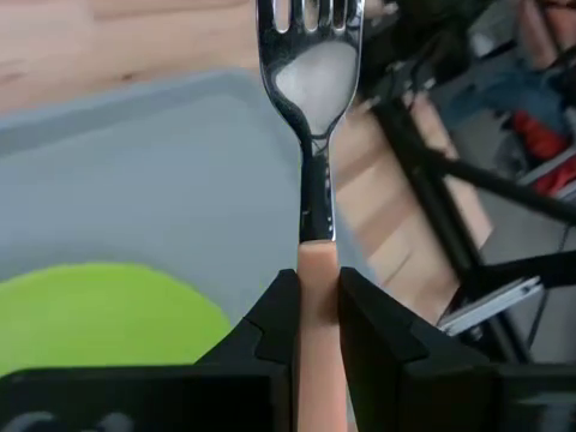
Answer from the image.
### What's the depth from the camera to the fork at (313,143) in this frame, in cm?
10.4 cm

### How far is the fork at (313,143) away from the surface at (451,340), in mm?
59 mm

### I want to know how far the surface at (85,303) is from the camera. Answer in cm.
25.4 cm

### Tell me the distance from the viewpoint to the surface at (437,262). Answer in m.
0.583 m

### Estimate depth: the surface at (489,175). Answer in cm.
51.2 cm

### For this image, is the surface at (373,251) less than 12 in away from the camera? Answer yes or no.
no

